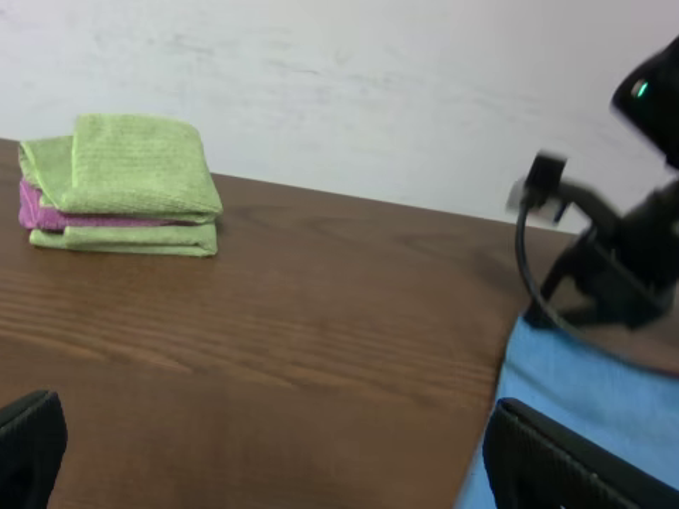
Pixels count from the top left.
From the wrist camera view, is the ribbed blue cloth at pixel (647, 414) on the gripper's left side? no
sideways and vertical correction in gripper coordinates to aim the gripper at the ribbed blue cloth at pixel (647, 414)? right 0.294 meters, down 0.196 meters
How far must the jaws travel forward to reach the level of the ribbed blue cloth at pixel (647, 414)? approximately 0.194 meters
